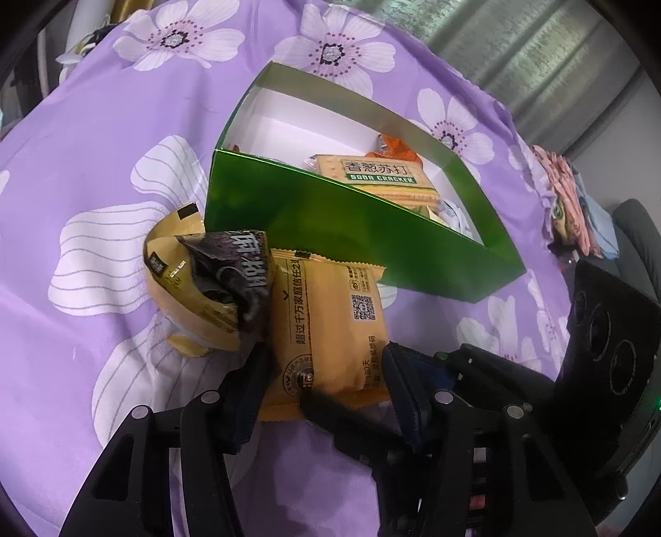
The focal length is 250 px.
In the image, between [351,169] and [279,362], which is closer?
[279,362]

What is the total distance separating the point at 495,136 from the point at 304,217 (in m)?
0.597

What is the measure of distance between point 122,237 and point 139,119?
13.9 centimetres

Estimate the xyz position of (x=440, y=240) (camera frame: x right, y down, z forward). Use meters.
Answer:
(0.068, -0.025, 0.143)

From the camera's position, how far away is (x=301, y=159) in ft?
0.727

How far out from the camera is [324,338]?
0.369 feet

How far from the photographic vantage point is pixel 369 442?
0.257ft

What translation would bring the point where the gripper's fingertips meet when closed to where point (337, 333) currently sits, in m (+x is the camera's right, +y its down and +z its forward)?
(0.004, -0.011, -0.014)

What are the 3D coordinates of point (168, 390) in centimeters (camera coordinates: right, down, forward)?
(-7.2, 4.9, 9.1)

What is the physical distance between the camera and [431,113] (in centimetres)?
40.2

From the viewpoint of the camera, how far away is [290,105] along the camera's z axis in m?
0.228

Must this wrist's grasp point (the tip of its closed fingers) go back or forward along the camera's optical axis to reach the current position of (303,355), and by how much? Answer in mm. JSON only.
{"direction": "back", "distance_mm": 25}

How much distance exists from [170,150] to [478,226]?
0.314 meters

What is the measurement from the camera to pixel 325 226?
128mm

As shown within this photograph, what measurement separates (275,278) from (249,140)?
165 millimetres

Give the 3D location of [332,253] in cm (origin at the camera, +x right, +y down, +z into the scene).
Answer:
(0.3, -1.7, 14.8)

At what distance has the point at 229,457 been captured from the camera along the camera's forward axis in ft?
0.288

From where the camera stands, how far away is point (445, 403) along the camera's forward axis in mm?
72

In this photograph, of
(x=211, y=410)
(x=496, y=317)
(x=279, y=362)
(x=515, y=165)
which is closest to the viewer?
(x=211, y=410)

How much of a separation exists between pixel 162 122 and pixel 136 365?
198 mm

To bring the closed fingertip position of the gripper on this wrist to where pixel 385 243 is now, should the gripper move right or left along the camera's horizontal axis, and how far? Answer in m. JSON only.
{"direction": "right", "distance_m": 0.033}

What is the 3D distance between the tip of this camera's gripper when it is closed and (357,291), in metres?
0.034

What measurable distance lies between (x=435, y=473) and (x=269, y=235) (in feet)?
0.409

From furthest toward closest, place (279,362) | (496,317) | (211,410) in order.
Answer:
(496,317), (279,362), (211,410)

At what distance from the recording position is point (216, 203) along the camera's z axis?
10.6 centimetres

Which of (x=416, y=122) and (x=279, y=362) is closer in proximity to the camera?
(x=279, y=362)

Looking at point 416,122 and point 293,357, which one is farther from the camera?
point 416,122
